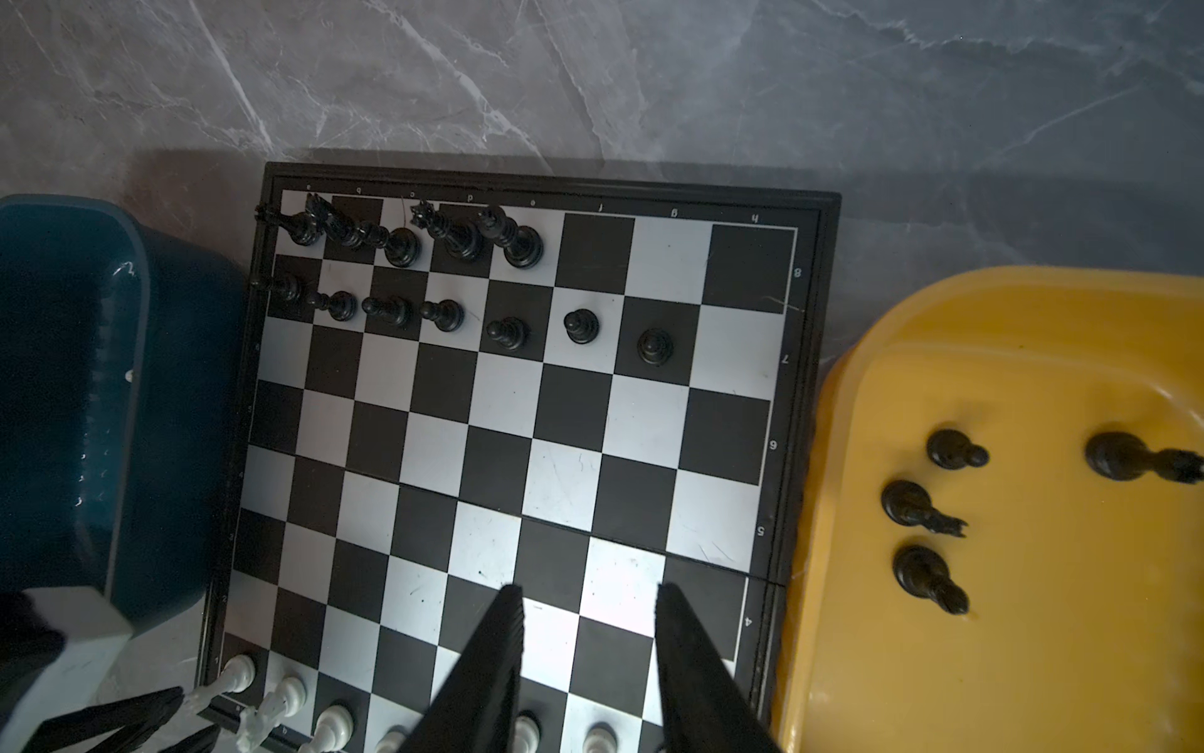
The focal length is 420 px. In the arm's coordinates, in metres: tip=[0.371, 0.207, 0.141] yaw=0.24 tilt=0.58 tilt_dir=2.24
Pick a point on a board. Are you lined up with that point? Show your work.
Board: at (445, 466)
Going straight down, the gripper lands at: (643, 492)
Gap right in the picture: about -0.103 m
Gap up in the picture: about 0.008 m
Picture right, in the arm's axes = (cos(yaw), sin(yaw)) = (cos(0.24), sin(0.24)) = (0.971, 0.238)
Picture up, in the arm's axes = (-sin(yaw), cos(yaw)) = (-0.238, 0.971)
Move = gap right * picture right + gap up * picture up = -0.103 * (0.971, 0.238) + 0.008 * (-0.238, 0.971) = (-0.102, -0.017) m
New position = tip + move = (0.371, 0.207) + (-0.102, -0.017) = (0.269, 0.190) m
Length of the move = sqrt((-0.102)^2 + (-0.017)^2) = 0.103 m
Lined up (within 0.02 m)? 0.103 >= 0.02, so no
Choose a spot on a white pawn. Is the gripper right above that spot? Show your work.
White pawn: at (236, 678)
Going straight down, the gripper lands at: (643, 492)
Gap right in the picture: about -0.230 m
Gap up in the picture: about -0.108 m
Picture right, in the arm's axes = (cos(yaw), sin(yaw)) = (cos(0.24), sin(0.24)) = (0.971, 0.238)
Picture up, in the arm's axes = (-sin(yaw), cos(yaw)) = (-0.238, 0.971)
Move = gap right * picture right + gap up * picture up = -0.230 * (0.971, 0.238) + (-0.108) * (-0.238, 0.971) = (-0.198, -0.160) m
New position = tip + move = (0.371, 0.207) + (-0.198, -0.160) = (0.173, 0.047) m
Length of the move = sqrt((-0.198)^2 + (-0.160)^2) = 0.255 m
Lined up (within 0.02 m)? 0.255 >= 0.02, so no
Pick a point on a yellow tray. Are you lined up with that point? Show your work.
Yellow tray: at (1035, 356)
Going straight down, the gripper lands at: (643, 492)
Gap right in the picture: about 0.160 m
Gap up in the picture: about 0.057 m
Picture right, in the arm's axes = (cos(yaw), sin(yaw)) = (cos(0.24), sin(0.24)) = (0.971, 0.238)
Picture up, in the arm's axes = (-sin(yaw), cos(yaw)) = (-0.238, 0.971)
Move = gap right * picture right + gap up * picture up = 0.160 * (0.971, 0.238) + 0.057 * (-0.238, 0.971) = (0.142, 0.093) m
New position = tip + move = (0.371, 0.207) + (0.142, 0.093) = (0.513, 0.300) m
Length of the move = sqrt(0.142^2 + 0.093^2) = 0.170 m
Lined up (within 0.02 m)? 0.170 >= 0.02, so no
